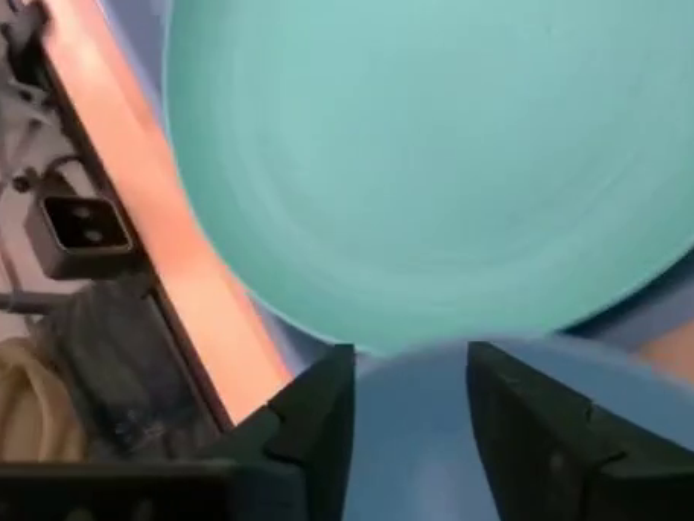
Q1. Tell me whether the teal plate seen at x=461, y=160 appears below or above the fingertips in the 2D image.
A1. Above.

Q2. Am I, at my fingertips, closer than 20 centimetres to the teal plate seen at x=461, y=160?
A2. Yes.

